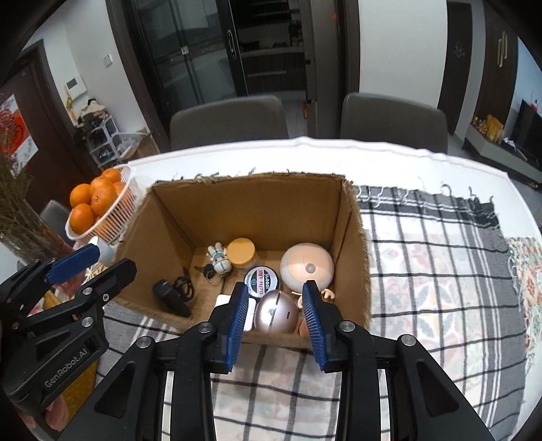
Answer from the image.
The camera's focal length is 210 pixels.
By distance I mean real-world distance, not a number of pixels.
how far the point at 187,218 from the point at 269,148

31.9 centimeters

The point at 156,215 — depth?

23.4 centimeters

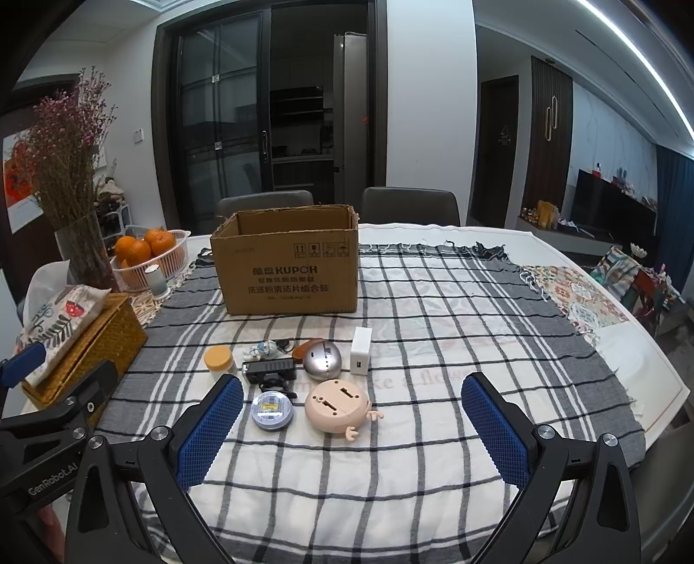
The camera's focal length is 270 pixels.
how far the point at 352,182 from the point at 463,345

162.7 centimeters

The point at 408,370 — depth?

34.9 centimeters

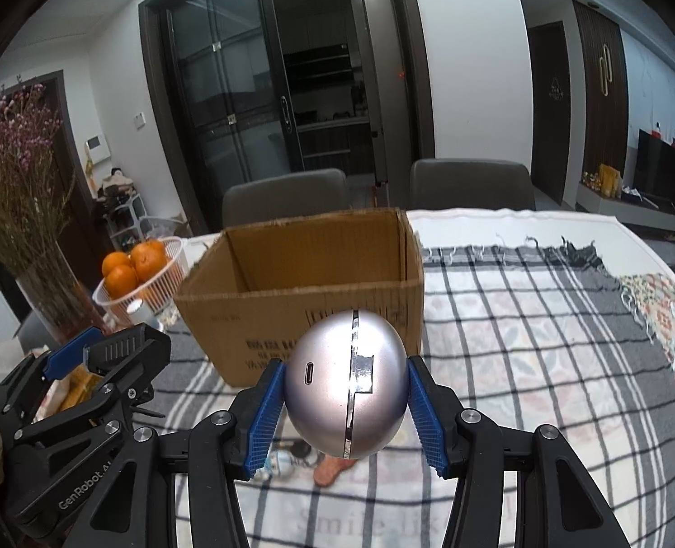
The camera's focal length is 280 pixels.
how far the point at 373,343 from the point at 234,76

170.0 centimeters

The point at 435,107 — depth?

114.3 centimeters

